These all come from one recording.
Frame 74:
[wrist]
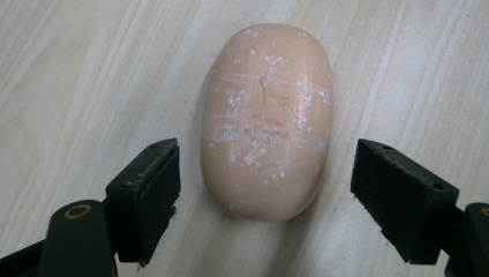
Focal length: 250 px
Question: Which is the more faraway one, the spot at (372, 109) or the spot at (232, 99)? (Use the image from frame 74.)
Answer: spot at (372, 109)

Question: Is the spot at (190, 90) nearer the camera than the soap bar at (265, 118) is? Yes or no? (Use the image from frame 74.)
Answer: No

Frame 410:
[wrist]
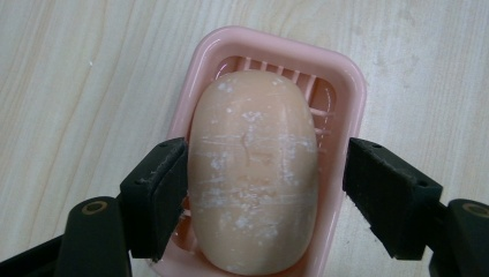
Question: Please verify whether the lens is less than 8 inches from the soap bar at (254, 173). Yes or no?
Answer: Yes

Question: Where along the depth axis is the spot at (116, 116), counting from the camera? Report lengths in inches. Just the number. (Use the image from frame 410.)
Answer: 5.9

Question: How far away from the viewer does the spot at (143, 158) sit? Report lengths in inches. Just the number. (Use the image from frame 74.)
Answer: 3.1

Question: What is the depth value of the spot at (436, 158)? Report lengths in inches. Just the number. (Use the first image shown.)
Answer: 5.1

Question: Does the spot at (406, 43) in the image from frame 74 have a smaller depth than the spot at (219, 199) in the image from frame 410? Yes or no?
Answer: No

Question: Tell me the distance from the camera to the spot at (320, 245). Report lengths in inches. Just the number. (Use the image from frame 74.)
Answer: 4.9

